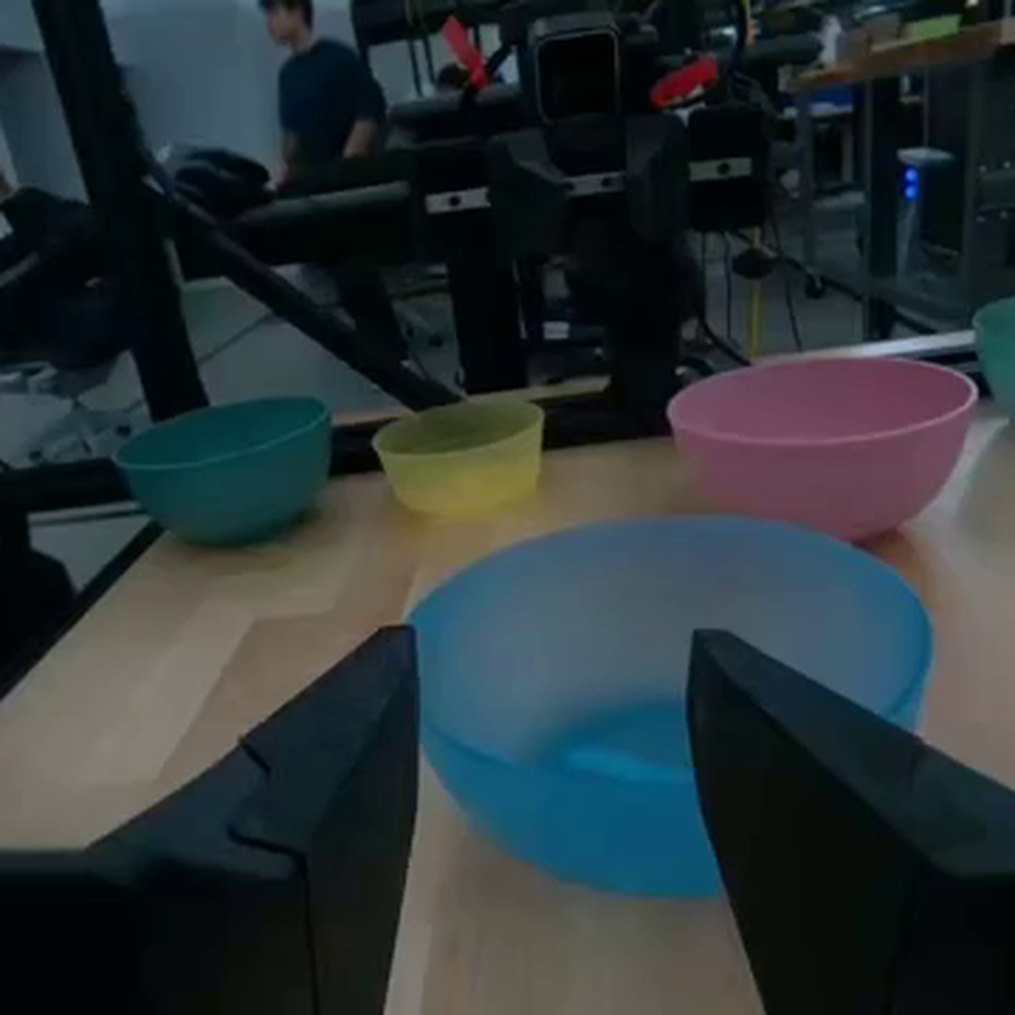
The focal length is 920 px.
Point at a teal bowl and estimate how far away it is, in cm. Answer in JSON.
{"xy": [224, 469], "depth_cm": 57.6}
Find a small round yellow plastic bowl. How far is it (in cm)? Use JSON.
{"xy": [486, 469], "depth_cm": 58.8}
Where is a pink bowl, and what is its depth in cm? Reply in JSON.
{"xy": [813, 413], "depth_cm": 52.5}
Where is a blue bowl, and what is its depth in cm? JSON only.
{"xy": [554, 630], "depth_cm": 36.6}
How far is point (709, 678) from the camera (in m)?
0.09
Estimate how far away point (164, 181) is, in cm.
64.3
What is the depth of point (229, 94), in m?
4.36
